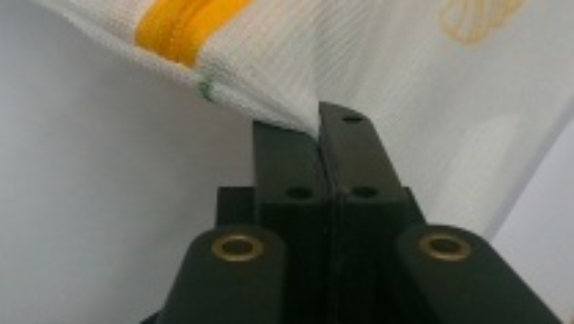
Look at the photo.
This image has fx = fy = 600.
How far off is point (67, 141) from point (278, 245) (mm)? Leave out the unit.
71
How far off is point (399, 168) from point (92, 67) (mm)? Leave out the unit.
75
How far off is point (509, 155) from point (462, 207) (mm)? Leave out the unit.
20
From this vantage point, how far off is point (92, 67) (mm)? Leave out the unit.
139
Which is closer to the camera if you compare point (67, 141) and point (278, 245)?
point (278, 245)
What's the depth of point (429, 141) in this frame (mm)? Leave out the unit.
143
